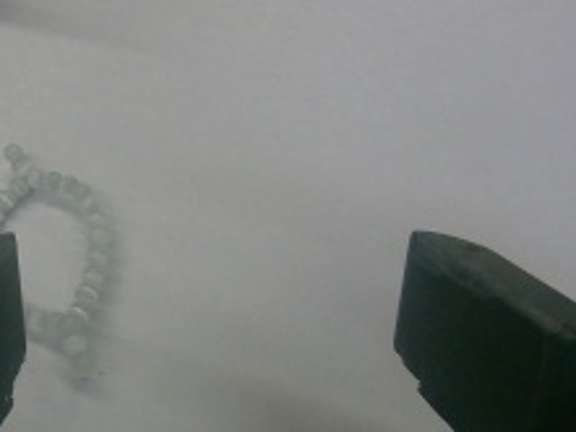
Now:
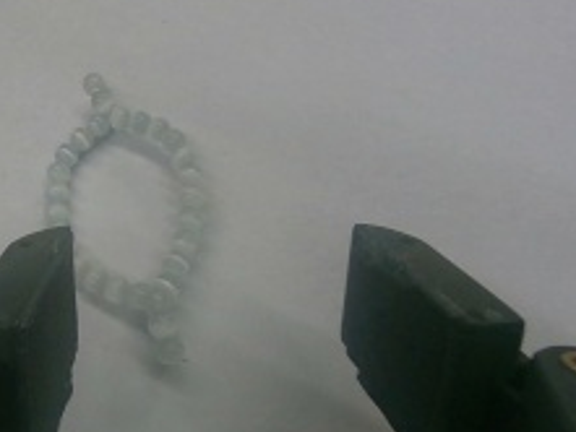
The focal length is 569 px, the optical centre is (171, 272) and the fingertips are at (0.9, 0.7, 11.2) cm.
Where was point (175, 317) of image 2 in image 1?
[84, 336]
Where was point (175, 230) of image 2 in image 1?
[85, 266]
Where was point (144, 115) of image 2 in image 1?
[56, 174]
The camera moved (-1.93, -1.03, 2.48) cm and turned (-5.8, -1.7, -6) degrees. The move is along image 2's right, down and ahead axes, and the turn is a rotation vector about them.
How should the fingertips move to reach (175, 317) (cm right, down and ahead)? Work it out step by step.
Match in image 1: (84, 336)
Lens distortion: small
With the camera's turn undone = (84, 336) rotated by (5.8, 1.7, 6) degrees = (98, 270)
Parallax in x = 98 − 175 = -77 px
Pixels from centre = 98 − 171 = -73 px
Depth = (focal length × move right − pixels from centre × move ahead) ÷ parallax = (569 × (-1.93) − (-73) × 2.48) ÷ (-77) = (-1098.17 − (-181.04)) ÷ (-77) = -917.13 ÷ (-77) = 11.9 cm
Right of the camera = (x − centre x) × depth ÷ focal length = (175 − 171) × 11.9 ÷ 569 = 0.1 cm
Down from the camera = (y − centre y) × depth ÷ focal length = (317 − 272) × 11.9 ÷ 569 = 0.9 cm
Offset = (right, down, depth) − fingertips = (0.1, 0.9, 11.9) − (0.9, 0.7, 11.2) = (-0.8, 0.2, 0.7) cm
Is that point where the fingertips would close? maybe
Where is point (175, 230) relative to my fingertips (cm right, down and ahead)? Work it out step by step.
Match in image 1: (85, 266)
Lens distortion: small
With the camera's turn undone = (85, 266) rotated by (5.8, 1.7, 6) degrees = (106, 200)
Parallax in x = 106 − 175 = -69 px
Pixels from centre = 106 − 171 = -65 px
Depth = (focal length × move right − pixels from centre × move ahead) ÷ parallax = (569 × (-1.93) − (-65) × 2.48) ÷ (-69) = (-1098.17 − (-161.2)) ÷ (-69) = -936.97 ÷ (-69) = 13.6 cm
Right of the camera = (x − centre x) × depth ÷ focal length = (175 − 171) × 13.6 ÷ 569 = 0.1 cm
Down from the camera = (y − centre y) × depth ÷ focal length = (230 − 272) × 13.6 ÷ 569 = -1.0 cm
Offset = (right, down, depth) − fingertips = (0.1, -1.0, 13.6) − (0.9, 0.7, 11.2) = (-0.8, -1.7, 2.4) cm
Is that point where the fingertips would close? no
